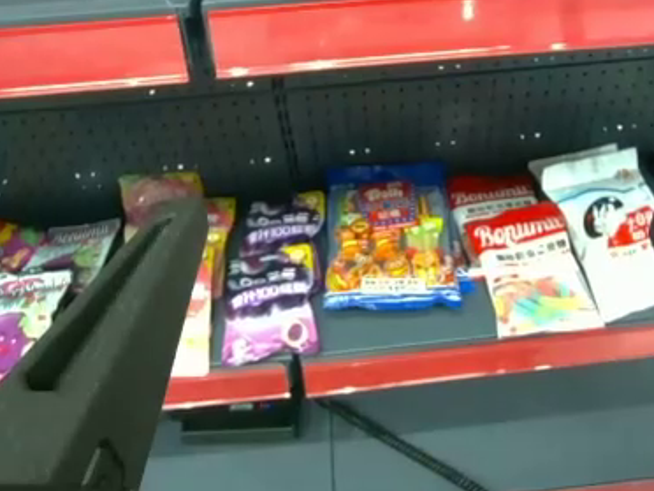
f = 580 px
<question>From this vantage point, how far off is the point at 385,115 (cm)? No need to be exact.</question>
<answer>76 cm</answer>
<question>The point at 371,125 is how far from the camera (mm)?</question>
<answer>767 mm</answer>
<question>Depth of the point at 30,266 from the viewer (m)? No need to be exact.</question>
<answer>0.78 m</answer>
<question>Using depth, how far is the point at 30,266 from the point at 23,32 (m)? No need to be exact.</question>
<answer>0.48 m</answer>
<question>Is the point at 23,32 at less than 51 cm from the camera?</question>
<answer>Yes</answer>
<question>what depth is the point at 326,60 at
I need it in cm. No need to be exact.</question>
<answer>36 cm</answer>
